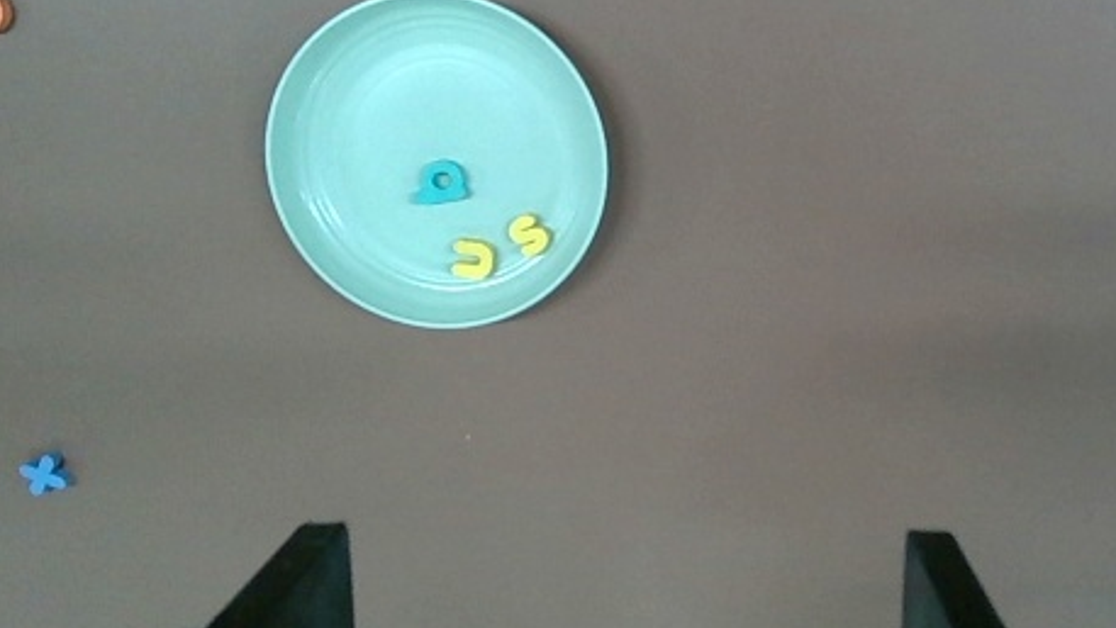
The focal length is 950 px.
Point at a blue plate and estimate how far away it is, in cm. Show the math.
Pixel: (417, 88)
Opposite edges: (313, 35), (559, 281)
Size in pixels = sqrt((559 - 313)^2 + (281 - 35)^2) = 348 px
Real size: about 19.8 cm
Depth = focal length * real size / size in pixels = 950 * 19.8 / 348 = 54.1 cm
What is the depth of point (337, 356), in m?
0.598
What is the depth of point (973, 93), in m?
0.558
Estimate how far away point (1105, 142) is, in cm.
56.3
